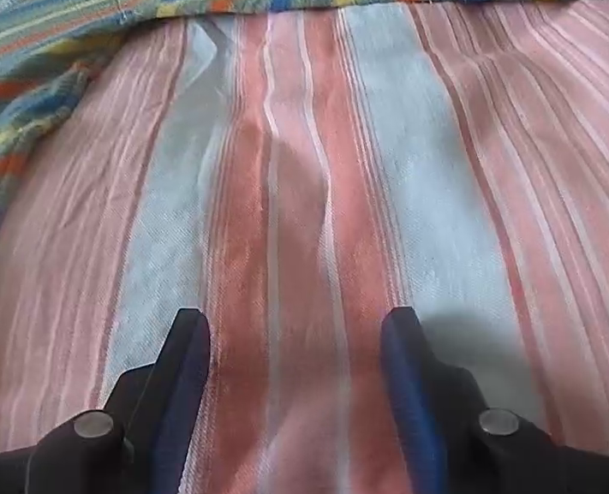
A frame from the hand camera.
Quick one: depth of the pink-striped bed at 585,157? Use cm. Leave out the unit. 13.7
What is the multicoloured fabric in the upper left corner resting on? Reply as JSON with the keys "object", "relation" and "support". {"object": "multicoloured fabric", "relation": "on", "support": "striped cloth"}
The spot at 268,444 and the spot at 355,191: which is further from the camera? spot at 355,191
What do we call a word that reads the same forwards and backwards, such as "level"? A word that reads the same in both directions is called a palindrome.
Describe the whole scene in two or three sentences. A striped cloth fills most of the view, with its stripes running away from the camera. A second, more colourful piece of fabric lies along the far edge and in the upper left corner. Two gripper fingers reach in from the bottom, and nothing is held between them.
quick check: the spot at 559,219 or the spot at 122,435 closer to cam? spot at 122,435
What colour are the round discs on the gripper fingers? The round discs are silvery grey.
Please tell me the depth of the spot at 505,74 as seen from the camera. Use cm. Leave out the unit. 16.7
